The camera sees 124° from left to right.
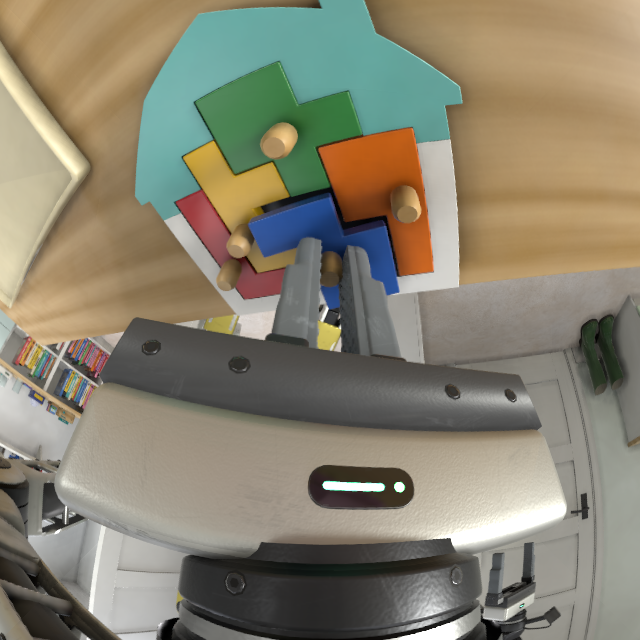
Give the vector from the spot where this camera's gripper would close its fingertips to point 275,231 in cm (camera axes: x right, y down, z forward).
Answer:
(-2.7, -1.3, -0.8)

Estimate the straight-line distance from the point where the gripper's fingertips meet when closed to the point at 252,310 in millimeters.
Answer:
93

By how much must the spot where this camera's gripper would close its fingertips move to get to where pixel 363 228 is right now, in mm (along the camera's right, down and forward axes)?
(17, -15, -6)

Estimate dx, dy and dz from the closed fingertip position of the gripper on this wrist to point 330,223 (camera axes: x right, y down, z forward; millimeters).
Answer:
(0, -16, -11)

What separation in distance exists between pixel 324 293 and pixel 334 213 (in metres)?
0.048

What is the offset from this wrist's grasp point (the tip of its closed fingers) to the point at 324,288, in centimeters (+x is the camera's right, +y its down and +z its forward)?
(-0.3, 1.4, 1.5)

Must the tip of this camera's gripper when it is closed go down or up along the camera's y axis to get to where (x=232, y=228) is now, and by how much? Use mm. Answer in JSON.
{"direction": "up", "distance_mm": 21}

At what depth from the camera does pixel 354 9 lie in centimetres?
6.5

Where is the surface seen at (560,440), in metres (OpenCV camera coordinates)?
(1.370, 0.687, 1.191)

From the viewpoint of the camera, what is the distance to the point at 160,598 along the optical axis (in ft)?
2.913

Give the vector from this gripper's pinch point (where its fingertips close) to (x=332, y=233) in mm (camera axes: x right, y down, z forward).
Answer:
(1, -11, -7)

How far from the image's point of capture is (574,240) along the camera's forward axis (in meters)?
0.144

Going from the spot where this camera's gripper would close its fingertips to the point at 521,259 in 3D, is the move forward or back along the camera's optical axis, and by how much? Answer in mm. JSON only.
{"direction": "forward", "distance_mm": 19}

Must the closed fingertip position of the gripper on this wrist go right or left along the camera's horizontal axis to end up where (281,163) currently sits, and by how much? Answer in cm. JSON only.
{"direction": "left", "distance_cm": 2.3}

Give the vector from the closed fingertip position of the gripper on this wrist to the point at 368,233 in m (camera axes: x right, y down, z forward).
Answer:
(0.019, -0.012, -0.008)

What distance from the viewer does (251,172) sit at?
0.424 feet

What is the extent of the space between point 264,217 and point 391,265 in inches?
2.78

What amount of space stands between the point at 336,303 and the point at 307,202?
0.203ft

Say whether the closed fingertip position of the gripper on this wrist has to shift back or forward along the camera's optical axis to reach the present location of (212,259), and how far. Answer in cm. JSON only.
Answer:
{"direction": "forward", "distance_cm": 3.2}

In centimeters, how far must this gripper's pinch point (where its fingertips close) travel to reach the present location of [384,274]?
3.2
